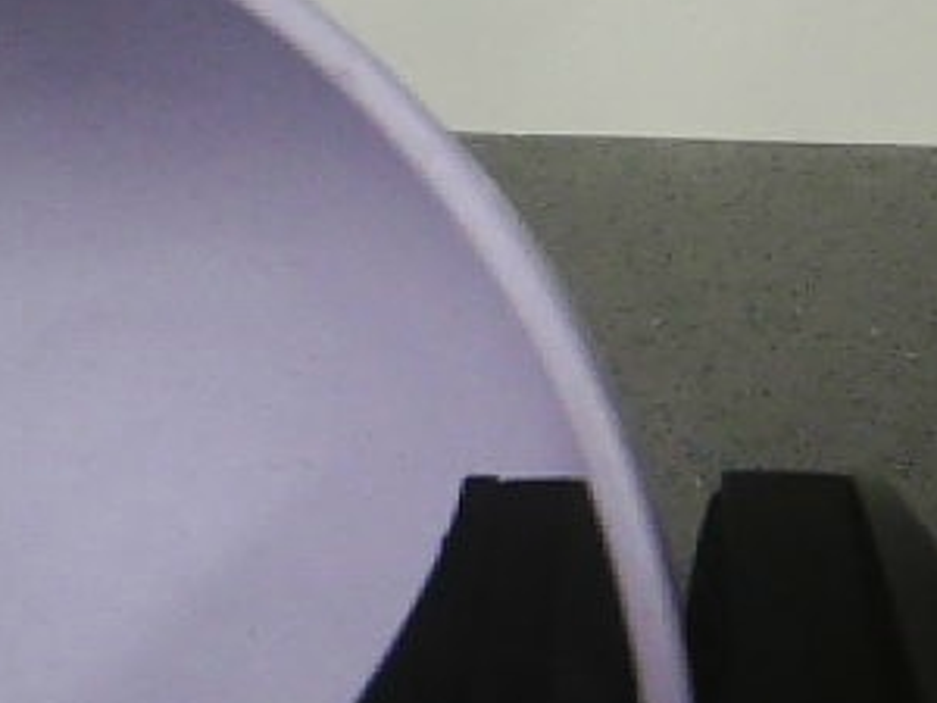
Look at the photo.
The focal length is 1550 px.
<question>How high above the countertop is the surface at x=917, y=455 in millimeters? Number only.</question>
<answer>0</answer>
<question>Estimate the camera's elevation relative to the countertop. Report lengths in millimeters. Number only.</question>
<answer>419</answer>
